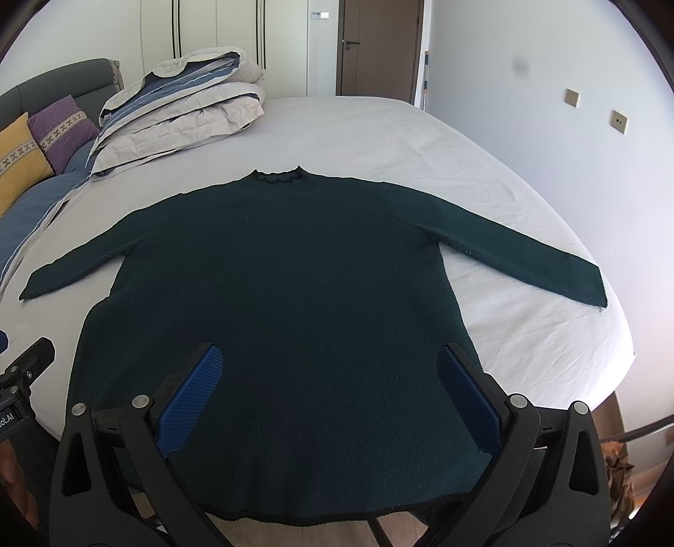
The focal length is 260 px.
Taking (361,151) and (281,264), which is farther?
(361,151)

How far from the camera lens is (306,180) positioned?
1.756 ft

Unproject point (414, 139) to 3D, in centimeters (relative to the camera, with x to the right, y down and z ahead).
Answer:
(30.9, -48.9, 84.3)

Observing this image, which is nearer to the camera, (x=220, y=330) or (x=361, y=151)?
(x=220, y=330)

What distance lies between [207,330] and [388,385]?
21.7 centimetres

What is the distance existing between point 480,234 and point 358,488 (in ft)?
1.480

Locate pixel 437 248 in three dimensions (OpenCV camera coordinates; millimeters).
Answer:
(176, -38, 407)

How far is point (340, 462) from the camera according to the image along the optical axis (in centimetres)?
19.5

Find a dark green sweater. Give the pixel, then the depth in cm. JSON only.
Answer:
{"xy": [285, 295], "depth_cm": 32.7}

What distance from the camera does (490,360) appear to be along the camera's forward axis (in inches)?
10.99

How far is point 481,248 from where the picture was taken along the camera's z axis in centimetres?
40.4

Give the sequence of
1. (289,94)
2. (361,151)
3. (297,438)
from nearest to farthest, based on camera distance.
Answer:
(297,438)
(361,151)
(289,94)

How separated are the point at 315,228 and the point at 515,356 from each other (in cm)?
36.3

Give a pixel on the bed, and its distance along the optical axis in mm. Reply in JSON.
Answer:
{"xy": [378, 139], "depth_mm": 826}

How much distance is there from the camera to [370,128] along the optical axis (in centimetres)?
92.0

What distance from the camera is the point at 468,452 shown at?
0.193 meters

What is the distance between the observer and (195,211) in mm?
449

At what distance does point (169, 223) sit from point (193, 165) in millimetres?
365

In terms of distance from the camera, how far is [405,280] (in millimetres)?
351
